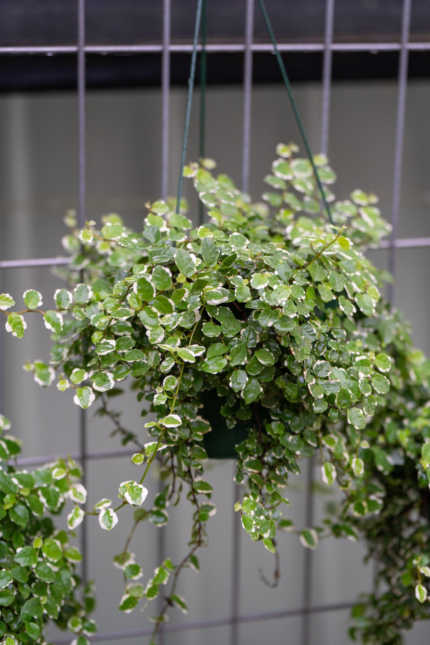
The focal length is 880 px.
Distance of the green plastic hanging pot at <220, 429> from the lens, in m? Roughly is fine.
0.80 m.

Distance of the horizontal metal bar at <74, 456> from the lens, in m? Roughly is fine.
0.95 m.

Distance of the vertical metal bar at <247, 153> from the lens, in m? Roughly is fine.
0.93 m.

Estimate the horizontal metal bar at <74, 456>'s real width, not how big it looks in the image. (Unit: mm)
6 mm.

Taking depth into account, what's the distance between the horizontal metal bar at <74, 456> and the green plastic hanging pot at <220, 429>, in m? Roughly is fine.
0.22 m.

